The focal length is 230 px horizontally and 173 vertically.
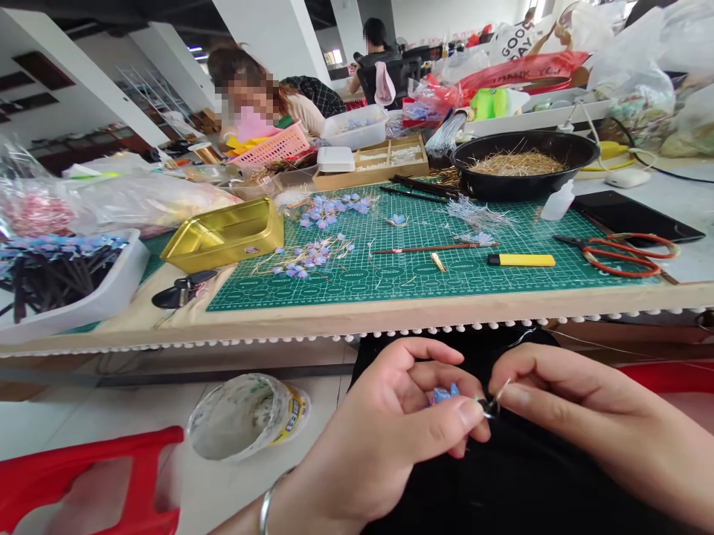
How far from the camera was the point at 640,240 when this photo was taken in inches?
10.35

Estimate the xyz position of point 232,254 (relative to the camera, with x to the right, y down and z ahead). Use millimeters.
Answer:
(-234, -31, 481)

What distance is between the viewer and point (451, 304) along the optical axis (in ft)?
0.934

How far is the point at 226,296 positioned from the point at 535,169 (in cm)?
62.6

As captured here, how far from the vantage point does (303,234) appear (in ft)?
1.623

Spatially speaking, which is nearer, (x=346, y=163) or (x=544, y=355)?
(x=544, y=355)

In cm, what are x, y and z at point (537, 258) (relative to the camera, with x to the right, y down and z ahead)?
(24.5, -1.5, 29.1)

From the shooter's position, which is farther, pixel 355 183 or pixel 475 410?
pixel 355 183

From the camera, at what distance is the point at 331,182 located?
0.623 meters

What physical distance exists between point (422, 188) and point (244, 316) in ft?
1.587

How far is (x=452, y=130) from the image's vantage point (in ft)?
1.571

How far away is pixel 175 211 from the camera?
59.1 cm

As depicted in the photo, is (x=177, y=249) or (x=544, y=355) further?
(x=177, y=249)

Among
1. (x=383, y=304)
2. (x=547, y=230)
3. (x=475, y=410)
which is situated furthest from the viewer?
(x=547, y=230)

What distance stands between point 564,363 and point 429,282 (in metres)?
0.205

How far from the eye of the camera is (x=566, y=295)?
0.250 meters

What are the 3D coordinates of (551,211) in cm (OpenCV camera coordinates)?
(31.2, -11.9, 34.1)

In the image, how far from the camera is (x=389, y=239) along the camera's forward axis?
41.1 cm

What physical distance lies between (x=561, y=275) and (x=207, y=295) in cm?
53.2

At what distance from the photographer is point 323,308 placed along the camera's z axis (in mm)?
320

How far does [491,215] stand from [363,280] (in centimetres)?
26.9

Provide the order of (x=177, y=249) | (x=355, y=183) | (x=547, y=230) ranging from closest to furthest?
(x=547, y=230), (x=177, y=249), (x=355, y=183)

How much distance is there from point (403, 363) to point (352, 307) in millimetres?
162
